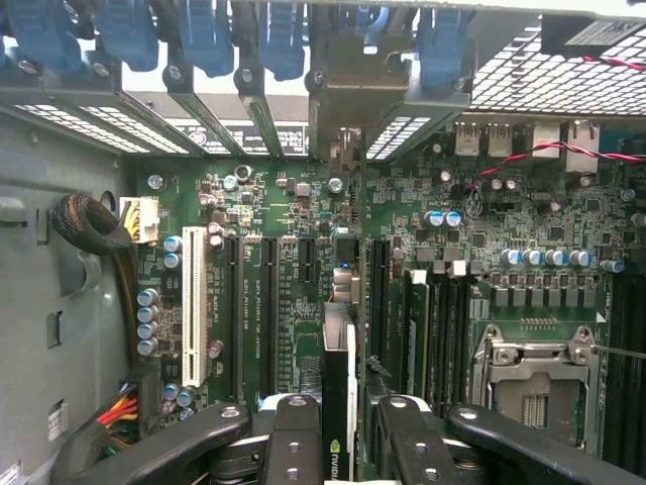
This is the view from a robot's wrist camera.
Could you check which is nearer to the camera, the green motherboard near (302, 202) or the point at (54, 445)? The point at (54, 445).
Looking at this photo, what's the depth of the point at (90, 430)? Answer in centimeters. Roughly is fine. 17 cm.
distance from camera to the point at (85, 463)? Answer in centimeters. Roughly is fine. 16 cm.
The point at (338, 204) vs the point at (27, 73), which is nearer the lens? The point at (27, 73).
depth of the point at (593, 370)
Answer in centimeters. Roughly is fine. 23 cm.
